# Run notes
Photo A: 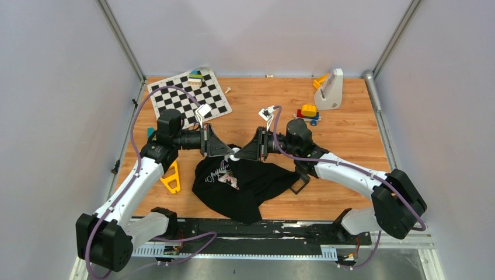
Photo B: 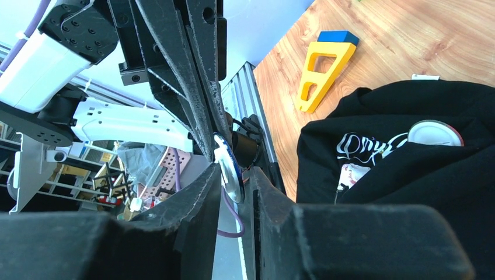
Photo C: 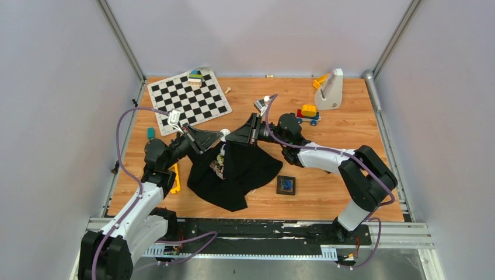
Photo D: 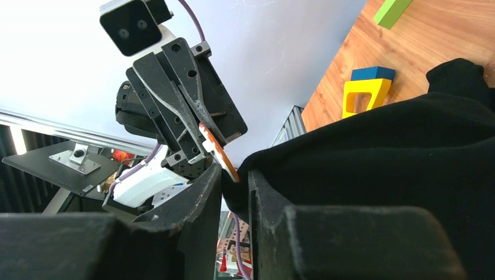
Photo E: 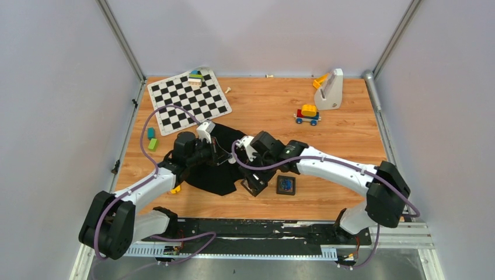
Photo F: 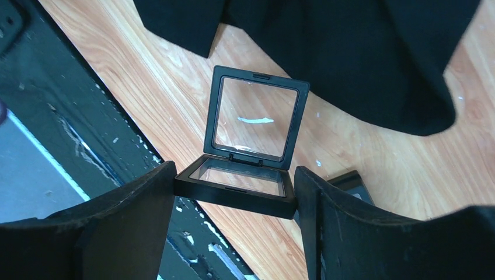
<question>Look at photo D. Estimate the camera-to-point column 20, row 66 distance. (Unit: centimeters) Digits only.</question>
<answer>62.4</answer>
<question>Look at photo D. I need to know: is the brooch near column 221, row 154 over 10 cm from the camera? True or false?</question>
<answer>true</answer>
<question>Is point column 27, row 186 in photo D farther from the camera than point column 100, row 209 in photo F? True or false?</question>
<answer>true</answer>
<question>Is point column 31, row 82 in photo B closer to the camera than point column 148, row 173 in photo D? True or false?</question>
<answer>true</answer>
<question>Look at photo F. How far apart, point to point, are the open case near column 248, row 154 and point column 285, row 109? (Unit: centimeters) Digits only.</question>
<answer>5.6</answer>
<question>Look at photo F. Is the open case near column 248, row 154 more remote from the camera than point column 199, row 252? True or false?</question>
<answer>false</answer>
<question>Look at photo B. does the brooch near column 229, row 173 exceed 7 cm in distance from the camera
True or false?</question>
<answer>true</answer>
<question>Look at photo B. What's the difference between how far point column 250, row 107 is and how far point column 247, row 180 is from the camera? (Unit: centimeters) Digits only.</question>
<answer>11.0</answer>
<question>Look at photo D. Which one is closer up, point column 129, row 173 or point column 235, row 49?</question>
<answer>point column 129, row 173</answer>
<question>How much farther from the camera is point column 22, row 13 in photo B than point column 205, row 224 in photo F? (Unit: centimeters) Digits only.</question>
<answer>25.6</answer>
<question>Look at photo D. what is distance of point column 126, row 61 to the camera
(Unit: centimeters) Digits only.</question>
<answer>62.6</answer>
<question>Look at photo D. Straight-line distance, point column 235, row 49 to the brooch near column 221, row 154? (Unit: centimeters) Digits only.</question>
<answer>53.5</answer>
